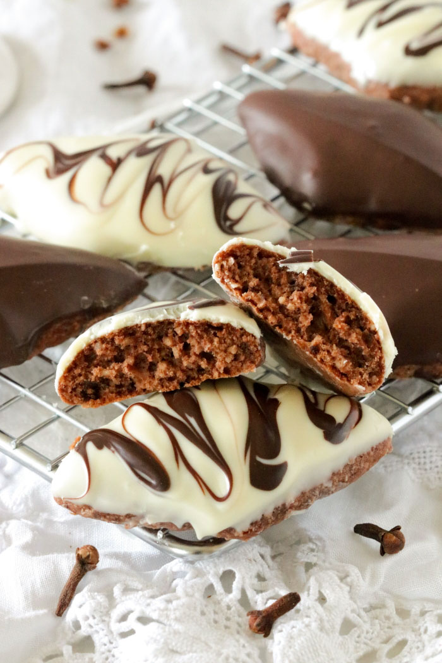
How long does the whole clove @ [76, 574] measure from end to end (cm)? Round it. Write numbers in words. two centimetres
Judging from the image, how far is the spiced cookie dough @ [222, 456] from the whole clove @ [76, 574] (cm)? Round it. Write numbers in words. four centimetres
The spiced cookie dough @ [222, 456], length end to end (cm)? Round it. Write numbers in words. eight centimetres
